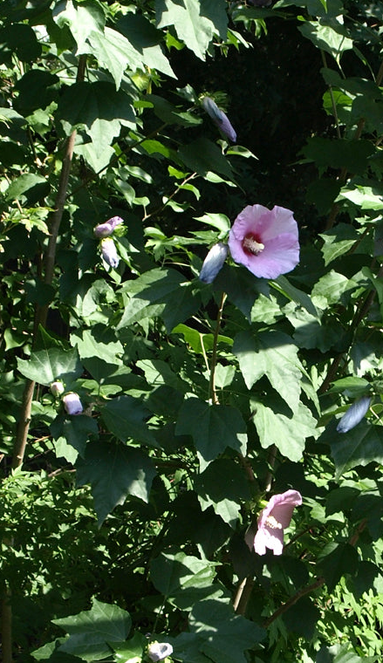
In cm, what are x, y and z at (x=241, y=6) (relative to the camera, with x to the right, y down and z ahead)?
(8, -54, 197)

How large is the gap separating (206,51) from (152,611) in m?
0.90

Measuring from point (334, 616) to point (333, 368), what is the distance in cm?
62

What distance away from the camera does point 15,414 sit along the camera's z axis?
2.27m

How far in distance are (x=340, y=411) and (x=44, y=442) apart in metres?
0.81

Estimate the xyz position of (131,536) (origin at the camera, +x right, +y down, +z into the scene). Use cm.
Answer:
(-12, 40, 221)

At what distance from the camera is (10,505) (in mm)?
2040

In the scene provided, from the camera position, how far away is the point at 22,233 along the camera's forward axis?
2.23 m

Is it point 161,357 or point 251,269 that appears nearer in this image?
point 251,269

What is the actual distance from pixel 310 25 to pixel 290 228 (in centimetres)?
50

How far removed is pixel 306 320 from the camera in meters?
1.70

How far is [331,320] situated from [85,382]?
425 mm

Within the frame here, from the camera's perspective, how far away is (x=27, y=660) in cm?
230

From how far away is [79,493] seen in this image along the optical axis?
7.13 feet

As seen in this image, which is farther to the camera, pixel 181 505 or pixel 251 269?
pixel 181 505

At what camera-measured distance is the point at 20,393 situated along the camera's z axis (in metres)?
2.25

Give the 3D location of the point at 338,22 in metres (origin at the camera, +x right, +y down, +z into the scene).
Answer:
(0.24, -0.50, 1.92)

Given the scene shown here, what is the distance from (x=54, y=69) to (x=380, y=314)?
74 cm

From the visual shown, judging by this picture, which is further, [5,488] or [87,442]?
[5,488]

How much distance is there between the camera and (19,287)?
2.45 metres

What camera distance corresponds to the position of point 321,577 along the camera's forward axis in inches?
77.5
